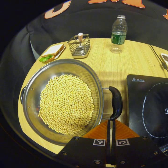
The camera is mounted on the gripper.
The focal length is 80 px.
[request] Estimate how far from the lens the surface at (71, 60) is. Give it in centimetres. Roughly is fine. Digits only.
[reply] 23
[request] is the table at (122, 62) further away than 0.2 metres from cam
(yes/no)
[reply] Yes.
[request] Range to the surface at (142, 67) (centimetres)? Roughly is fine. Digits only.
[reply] 23
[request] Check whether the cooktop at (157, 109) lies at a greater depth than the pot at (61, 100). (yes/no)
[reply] No.
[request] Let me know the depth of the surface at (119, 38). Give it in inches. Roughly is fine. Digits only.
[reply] 9
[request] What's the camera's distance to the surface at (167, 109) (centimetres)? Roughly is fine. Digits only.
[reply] 9
